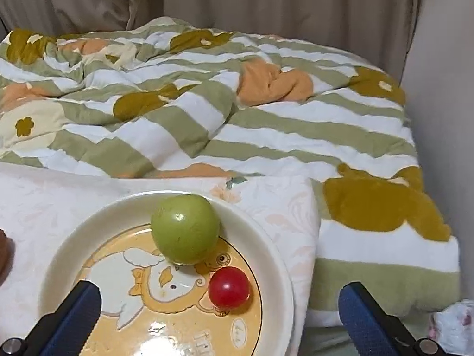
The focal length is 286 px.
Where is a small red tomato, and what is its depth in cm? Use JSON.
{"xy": [229, 287], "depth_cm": 19.9}
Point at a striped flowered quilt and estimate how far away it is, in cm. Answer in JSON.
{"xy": [217, 111], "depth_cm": 64.8}
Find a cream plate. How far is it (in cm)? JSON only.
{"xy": [55, 273], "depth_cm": 21.0}
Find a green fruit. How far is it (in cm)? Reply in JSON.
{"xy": [186, 229], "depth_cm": 20.7}
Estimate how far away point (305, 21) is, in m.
1.019
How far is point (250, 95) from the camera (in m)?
0.696
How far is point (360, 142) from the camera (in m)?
0.589
